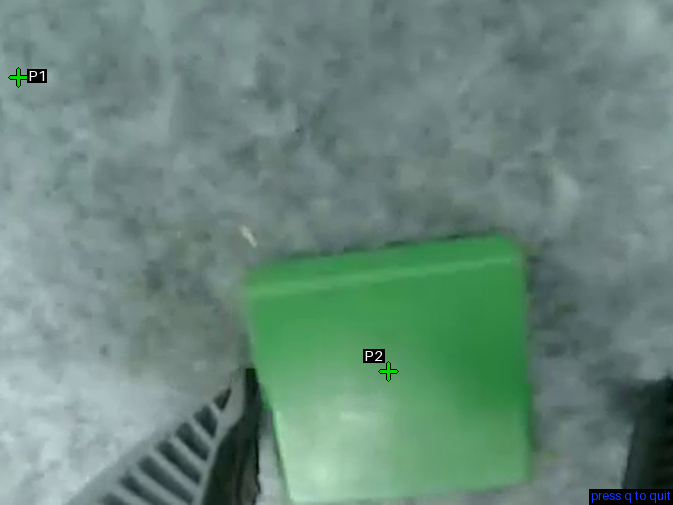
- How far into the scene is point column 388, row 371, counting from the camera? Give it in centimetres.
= 10.6
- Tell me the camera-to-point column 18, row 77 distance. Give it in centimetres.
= 10.0
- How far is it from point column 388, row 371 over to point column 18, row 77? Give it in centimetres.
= 5.9
